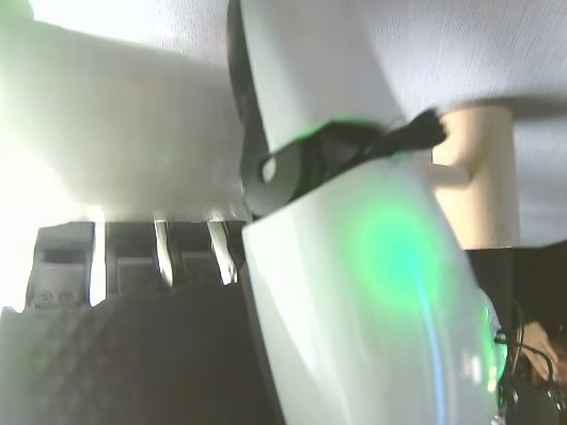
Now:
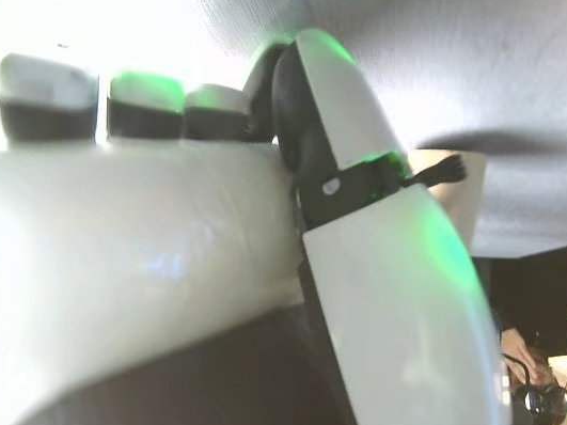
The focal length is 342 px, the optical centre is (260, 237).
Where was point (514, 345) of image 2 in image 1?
[537, 338]
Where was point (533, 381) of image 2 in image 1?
[554, 377]
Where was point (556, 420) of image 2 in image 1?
out of view
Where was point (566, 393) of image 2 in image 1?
out of view
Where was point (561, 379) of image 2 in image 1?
out of view
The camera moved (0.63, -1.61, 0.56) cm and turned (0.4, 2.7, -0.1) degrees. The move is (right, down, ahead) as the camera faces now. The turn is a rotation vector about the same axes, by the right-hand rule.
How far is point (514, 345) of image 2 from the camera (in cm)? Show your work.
Same point in image 1: (537, 338)
Lens distortion: too large to triangulate
Depth ≈ 87.3 cm
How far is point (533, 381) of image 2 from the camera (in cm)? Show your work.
Same point in image 1: (554, 377)
Lens distortion: too large to triangulate
Depth ≈ 92.2 cm
